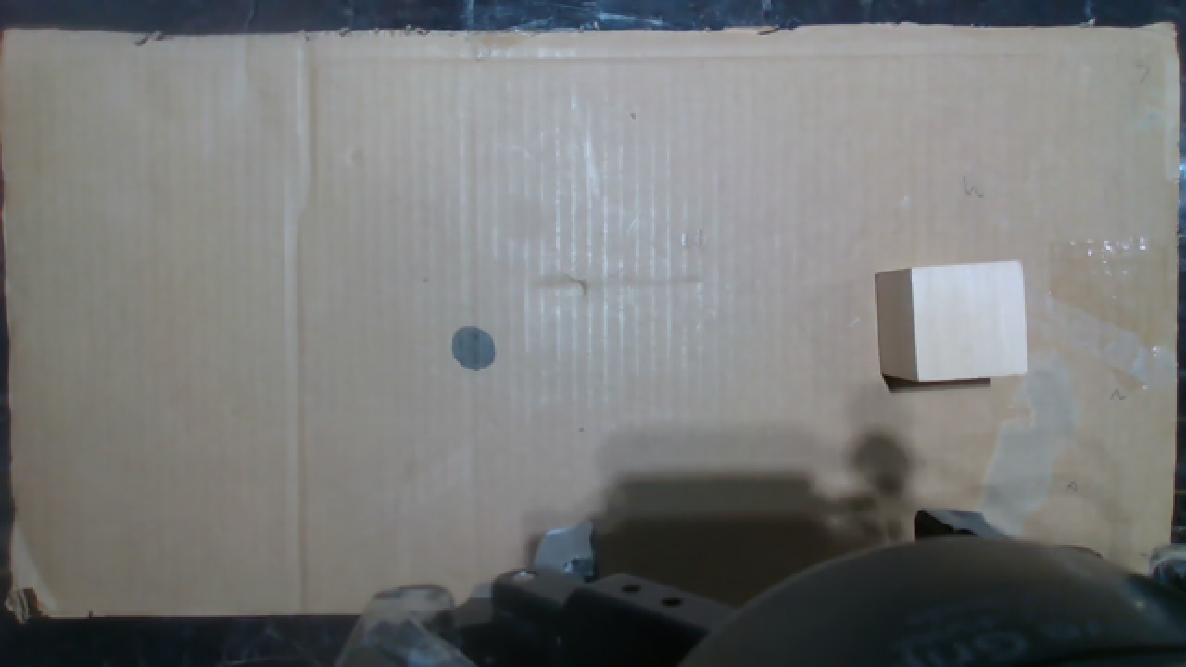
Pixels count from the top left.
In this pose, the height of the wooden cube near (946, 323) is 4.9 centimetres.
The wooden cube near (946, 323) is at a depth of 36.9 centimetres.
